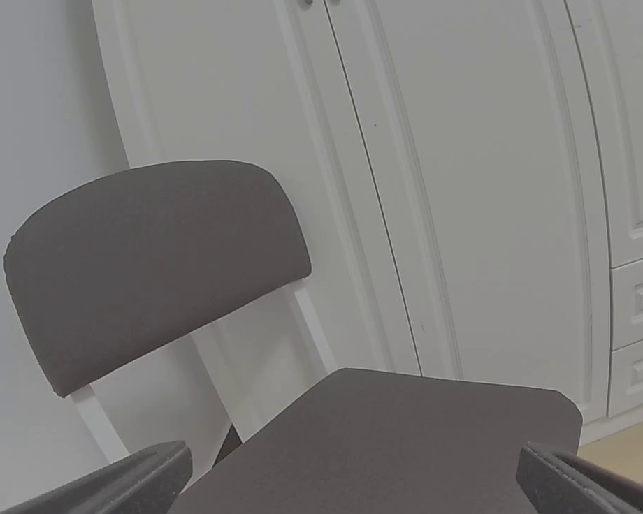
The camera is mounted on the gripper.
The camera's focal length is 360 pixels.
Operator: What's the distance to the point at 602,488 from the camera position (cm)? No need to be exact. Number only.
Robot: 6
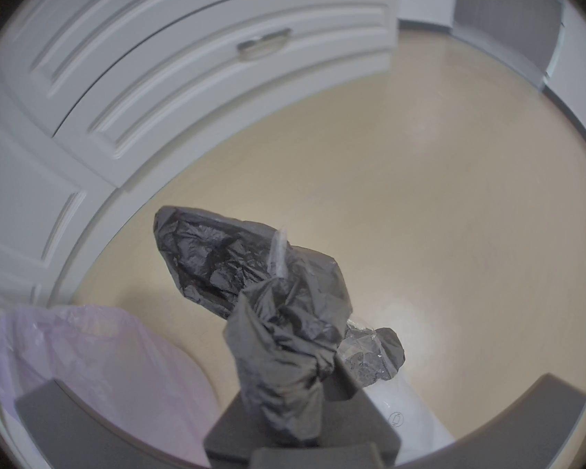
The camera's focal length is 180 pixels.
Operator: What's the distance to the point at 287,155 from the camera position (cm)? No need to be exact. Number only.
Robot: 31
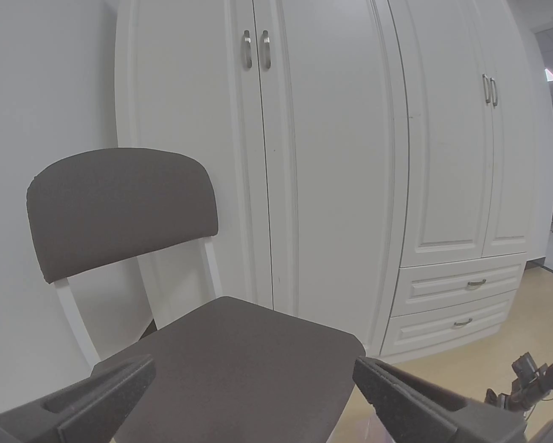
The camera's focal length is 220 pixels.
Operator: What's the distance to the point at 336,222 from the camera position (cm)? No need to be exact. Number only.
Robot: 59
